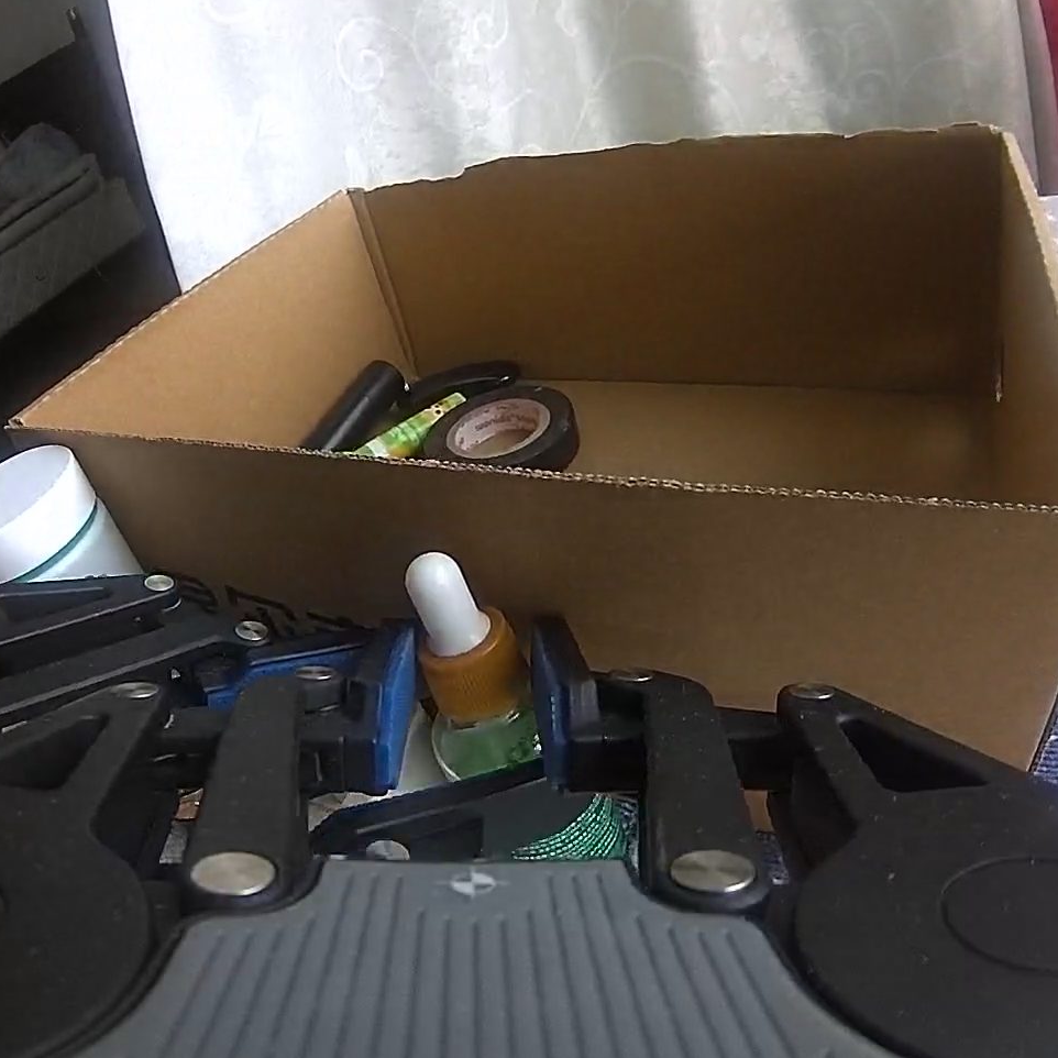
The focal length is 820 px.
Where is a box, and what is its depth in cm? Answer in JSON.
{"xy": [844, 466], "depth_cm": 27.9}
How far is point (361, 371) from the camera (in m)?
0.40
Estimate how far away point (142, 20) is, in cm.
40.9
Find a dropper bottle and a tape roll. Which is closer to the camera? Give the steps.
Dropper bottle: pixel (483, 729), depth: about 13.4 cm
Tape roll: pixel (520, 427), depth: about 35.4 cm
Depths: 13.4 < 35.4
Closer to the camera: dropper bottle
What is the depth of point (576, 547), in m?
0.14
